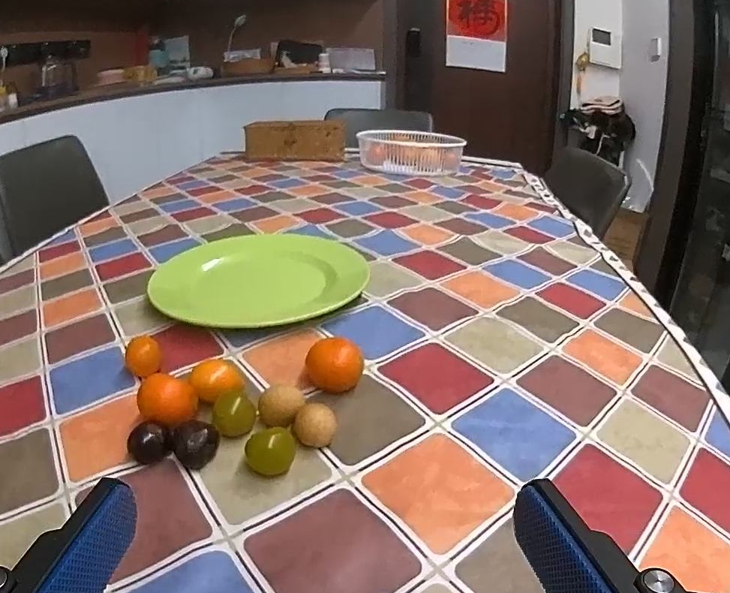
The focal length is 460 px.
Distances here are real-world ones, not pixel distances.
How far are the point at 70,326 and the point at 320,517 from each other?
1.057 feet

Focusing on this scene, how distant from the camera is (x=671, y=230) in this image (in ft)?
5.60

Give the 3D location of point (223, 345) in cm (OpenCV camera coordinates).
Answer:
(-11.5, 3.9, 36.5)

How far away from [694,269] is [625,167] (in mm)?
670

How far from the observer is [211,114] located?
2085 millimetres

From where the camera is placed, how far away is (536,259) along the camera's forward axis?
574mm

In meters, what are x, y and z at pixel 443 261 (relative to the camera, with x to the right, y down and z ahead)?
(0.093, -0.042, 0.547)

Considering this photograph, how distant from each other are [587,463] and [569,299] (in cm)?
25.3

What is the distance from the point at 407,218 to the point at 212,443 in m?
0.52

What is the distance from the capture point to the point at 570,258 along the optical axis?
58.8 cm

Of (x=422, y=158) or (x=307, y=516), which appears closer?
(x=307, y=516)

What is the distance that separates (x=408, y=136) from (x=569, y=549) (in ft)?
3.89

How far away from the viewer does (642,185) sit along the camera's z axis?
183.6cm

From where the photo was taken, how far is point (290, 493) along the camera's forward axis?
0.23 m

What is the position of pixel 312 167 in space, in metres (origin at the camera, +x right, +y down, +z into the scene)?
(-0.118, -0.301, 1.046)

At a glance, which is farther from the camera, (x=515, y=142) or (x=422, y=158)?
(x=515, y=142)

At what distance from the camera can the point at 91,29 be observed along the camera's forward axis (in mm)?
1645

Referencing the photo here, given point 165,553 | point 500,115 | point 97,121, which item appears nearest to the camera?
point 165,553

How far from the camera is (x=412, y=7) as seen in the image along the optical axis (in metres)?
2.18

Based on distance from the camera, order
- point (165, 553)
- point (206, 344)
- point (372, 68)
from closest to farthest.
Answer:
point (165, 553) < point (206, 344) < point (372, 68)

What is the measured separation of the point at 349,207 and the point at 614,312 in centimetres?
44.4

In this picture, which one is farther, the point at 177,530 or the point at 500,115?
the point at 500,115

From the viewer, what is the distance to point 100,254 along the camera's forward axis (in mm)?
560
